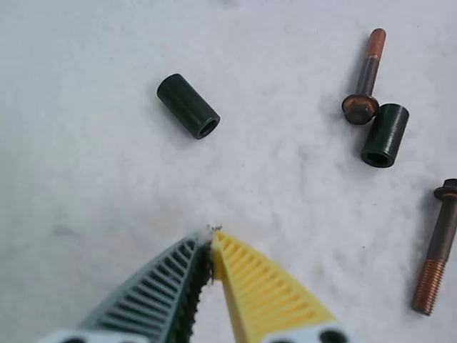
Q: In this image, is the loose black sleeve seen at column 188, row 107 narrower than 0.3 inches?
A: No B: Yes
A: A
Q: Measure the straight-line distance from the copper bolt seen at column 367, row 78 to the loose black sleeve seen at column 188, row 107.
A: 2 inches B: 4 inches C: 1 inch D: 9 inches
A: B
